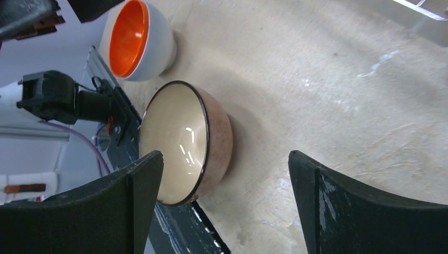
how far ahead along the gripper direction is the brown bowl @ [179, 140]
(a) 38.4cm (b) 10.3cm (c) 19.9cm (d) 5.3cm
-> (b) 10.3cm
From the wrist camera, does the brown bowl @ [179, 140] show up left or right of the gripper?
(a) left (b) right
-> (a) left
